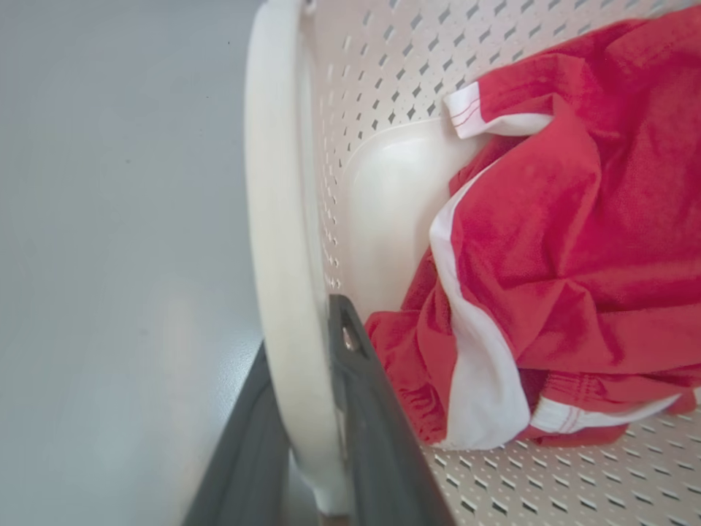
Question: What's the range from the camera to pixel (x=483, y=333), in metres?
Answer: Approx. 0.151 metres

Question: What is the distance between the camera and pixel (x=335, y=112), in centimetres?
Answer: Approx. 16.8 centimetres

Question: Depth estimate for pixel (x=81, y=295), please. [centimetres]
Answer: Approx. 20.8 centimetres

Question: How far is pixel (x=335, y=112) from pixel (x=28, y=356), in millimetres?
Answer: Approx. 236 millimetres

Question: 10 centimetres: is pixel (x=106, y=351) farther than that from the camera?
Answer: Yes

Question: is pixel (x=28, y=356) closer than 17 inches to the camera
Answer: Yes

